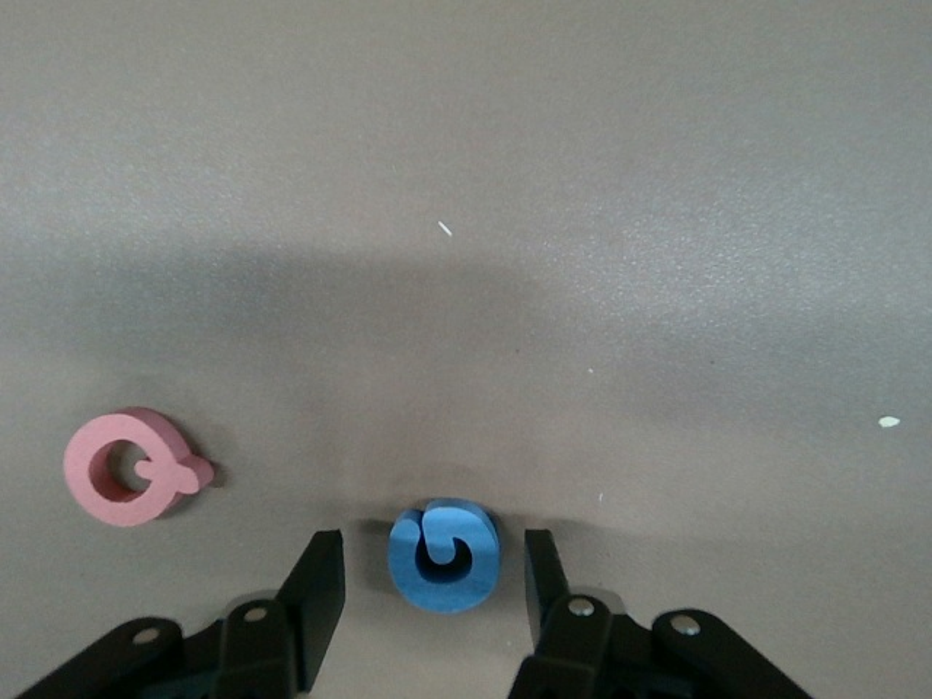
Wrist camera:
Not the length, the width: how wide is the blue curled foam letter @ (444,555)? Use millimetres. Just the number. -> 31
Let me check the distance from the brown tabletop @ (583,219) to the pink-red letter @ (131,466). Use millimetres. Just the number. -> 148
